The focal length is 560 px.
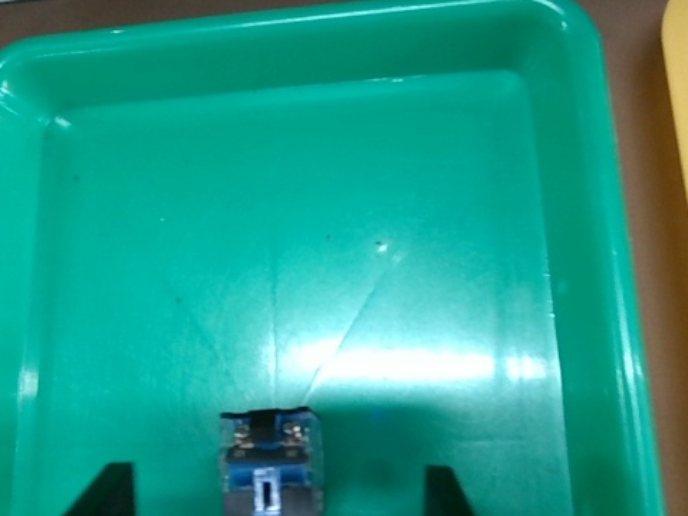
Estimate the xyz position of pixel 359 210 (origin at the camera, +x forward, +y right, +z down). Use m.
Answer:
(0.227, 0.006, -0.019)

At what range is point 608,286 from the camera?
0.630 ft

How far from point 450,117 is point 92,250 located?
0.528 ft

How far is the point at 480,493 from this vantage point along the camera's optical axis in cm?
19.6

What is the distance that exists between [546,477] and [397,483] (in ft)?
0.173

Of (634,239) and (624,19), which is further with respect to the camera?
(624,19)

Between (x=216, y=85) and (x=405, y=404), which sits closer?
(x=405, y=404)

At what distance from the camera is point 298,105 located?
242mm

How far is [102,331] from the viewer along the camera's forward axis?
22.4 cm

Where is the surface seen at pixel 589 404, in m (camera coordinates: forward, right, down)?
(0.195, 0.086, 0.051)

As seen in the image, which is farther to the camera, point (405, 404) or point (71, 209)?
point (71, 209)

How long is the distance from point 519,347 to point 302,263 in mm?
89

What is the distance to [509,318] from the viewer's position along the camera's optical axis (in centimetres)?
21.1

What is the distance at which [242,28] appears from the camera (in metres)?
0.221

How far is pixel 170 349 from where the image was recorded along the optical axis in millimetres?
219

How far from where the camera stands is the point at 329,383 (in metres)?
0.211

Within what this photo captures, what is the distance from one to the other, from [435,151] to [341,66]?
54mm

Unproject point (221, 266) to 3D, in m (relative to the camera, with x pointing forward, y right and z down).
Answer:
(0.226, -0.050, 0.004)

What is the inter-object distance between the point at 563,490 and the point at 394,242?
0.358 ft

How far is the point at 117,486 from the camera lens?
13.5 cm

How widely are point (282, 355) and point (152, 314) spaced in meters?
0.057
